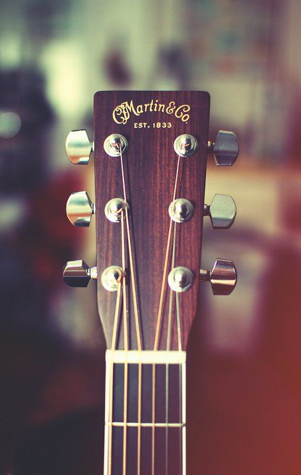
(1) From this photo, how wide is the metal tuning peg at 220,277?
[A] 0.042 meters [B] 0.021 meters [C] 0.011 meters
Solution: B
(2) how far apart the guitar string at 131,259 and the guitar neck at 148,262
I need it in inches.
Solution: 0.4 inches.
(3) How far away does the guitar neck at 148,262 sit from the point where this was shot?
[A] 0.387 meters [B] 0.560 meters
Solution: A
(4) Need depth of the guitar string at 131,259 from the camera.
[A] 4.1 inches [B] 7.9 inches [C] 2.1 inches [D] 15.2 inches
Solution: D
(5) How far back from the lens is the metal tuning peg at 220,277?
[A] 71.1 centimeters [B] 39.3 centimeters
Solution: B
